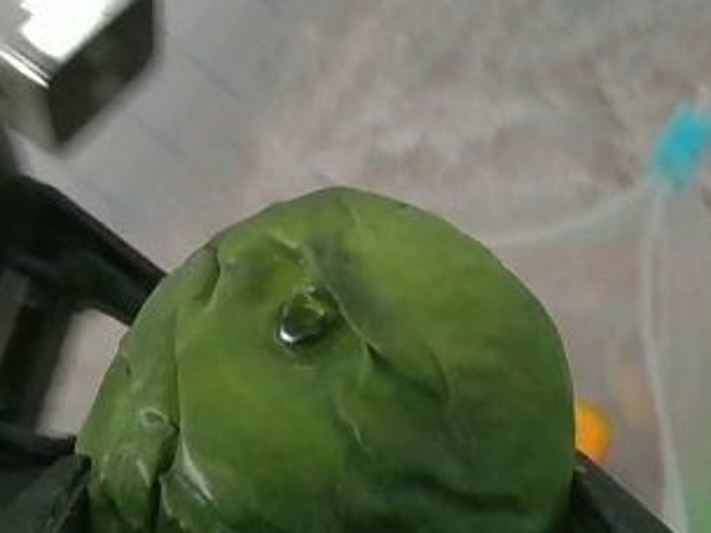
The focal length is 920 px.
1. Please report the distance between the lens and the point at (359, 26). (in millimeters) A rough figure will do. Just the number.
684
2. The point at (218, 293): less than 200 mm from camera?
yes
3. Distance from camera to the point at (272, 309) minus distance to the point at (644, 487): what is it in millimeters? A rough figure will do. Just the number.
-350
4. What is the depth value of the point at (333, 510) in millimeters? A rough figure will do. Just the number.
82
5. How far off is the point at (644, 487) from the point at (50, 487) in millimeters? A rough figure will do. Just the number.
397
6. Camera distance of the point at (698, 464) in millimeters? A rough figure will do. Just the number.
428
